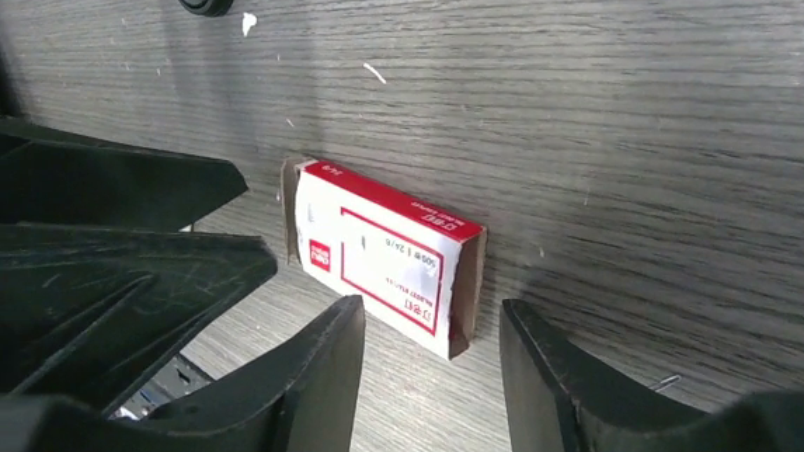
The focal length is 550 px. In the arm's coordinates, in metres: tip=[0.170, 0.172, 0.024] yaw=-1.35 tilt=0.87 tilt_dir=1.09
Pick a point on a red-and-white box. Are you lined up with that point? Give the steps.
Red-and-white box: pixel (369, 240)
Spot straight below the gripper: (439, 304)
Error right in the picture ≈ -0.028 m
Error up in the picture ≈ 0.012 m
Picture right, in the arm's axes = (cos(yaw), sin(yaw)) = (cos(-1.35), sin(-1.35)) = (0.219, -0.976)
Picture up, in the arm's axes = (-sin(yaw), cos(yaw)) = (0.976, 0.219)
Move = error right * picture right + error up * picture up = -0.028 * (0.219, -0.976) + 0.012 * (0.976, 0.219) = (0.006, 0.030) m
Goal = tip + move = (0.170, 0.172) + (0.006, 0.030) = (0.176, 0.202) m
Length of the move = sqrt(0.006^2 + 0.030^2) = 0.031 m
Lined up (within 0.02 m)? 0.031 >= 0.02, so no
